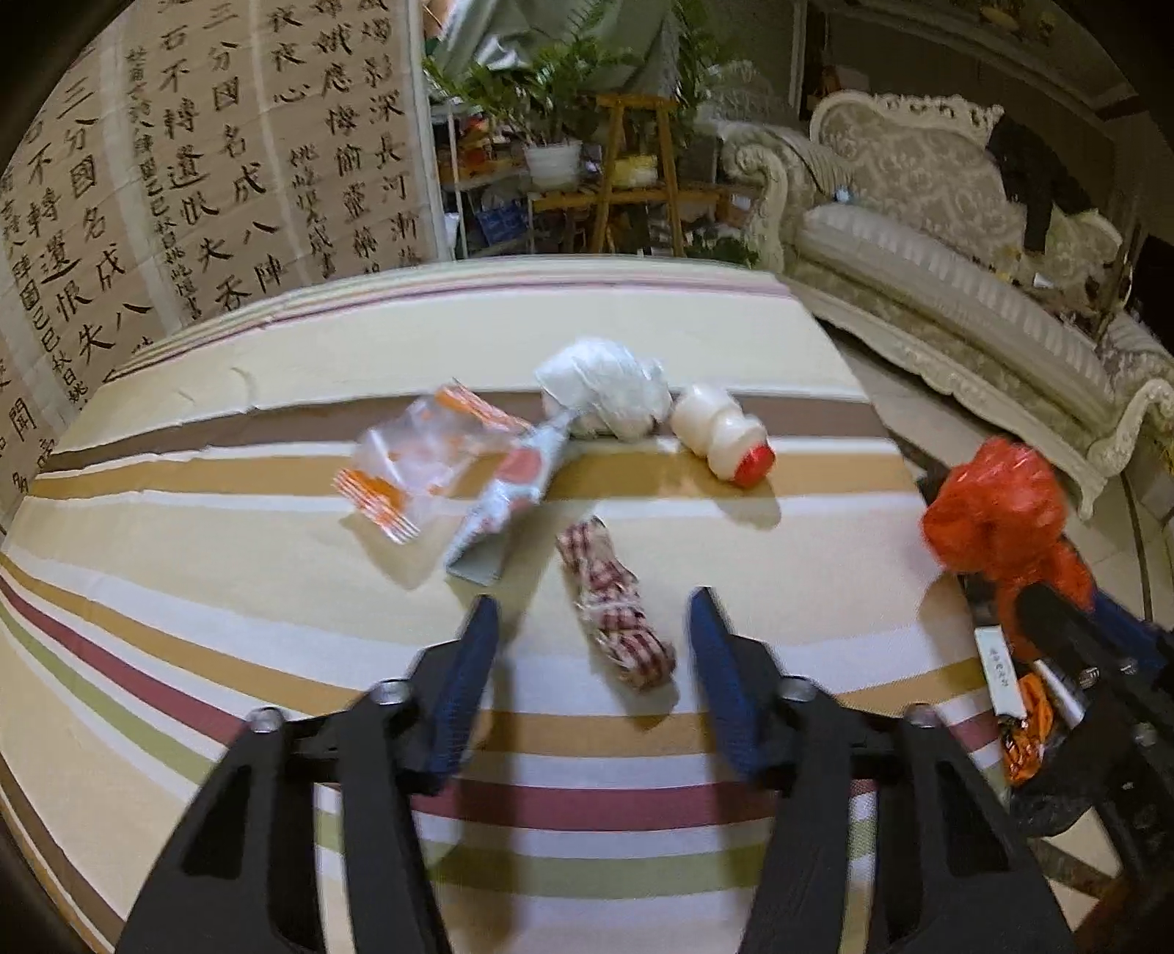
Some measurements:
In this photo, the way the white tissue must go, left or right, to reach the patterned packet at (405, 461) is left.
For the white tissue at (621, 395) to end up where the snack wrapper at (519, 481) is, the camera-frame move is 0.03 m to the left, 0.03 m down and 0.02 m back.
